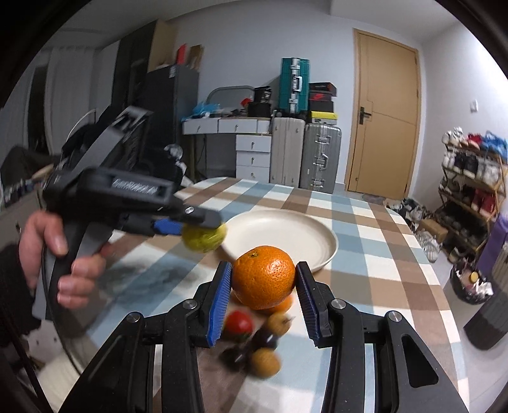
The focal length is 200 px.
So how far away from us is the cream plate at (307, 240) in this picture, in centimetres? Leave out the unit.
36.7
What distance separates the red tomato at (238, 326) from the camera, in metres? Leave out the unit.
0.171
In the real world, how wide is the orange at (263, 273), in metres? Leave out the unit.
0.041
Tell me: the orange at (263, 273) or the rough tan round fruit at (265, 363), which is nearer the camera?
orange
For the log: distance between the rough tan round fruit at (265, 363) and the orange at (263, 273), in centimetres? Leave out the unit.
9.6
